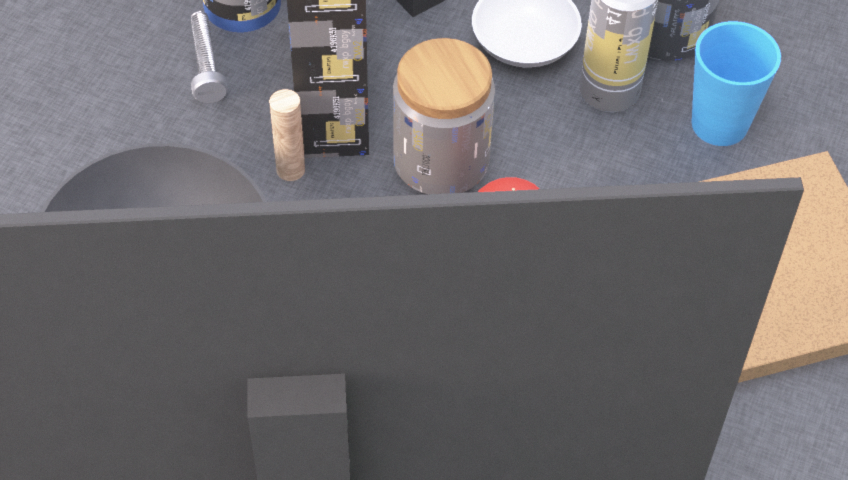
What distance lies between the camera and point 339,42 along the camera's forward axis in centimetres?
124.3

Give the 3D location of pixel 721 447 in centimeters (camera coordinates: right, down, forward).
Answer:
(22.2, 15.5, 120.7)

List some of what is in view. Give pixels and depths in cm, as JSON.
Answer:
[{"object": "bowl", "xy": [526, 30], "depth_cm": 143.9}, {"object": "bolt", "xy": [207, 75], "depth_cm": 136.9}]

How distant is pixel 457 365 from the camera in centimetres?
92.0

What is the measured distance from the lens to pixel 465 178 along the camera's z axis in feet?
4.33

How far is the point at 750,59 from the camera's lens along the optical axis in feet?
4.43

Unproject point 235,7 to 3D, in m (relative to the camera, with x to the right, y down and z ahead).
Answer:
(-0.165, -0.203, 1.412)

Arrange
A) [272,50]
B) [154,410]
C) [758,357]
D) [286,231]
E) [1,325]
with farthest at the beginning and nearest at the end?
1. [272,50]
2. [758,357]
3. [154,410]
4. [1,325]
5. [286,231]

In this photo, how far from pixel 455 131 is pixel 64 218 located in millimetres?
523

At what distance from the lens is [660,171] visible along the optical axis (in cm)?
135.5

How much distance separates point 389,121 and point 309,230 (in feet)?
1.93

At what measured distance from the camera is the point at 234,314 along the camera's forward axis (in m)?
0.86

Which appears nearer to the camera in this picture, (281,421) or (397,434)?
(281,421)

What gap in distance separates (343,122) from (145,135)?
0.580 feet

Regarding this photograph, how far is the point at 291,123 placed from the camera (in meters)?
1.28

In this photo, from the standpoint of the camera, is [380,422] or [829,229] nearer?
[380,422]

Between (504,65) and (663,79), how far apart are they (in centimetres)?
14.0

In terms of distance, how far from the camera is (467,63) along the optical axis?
4.165 ft
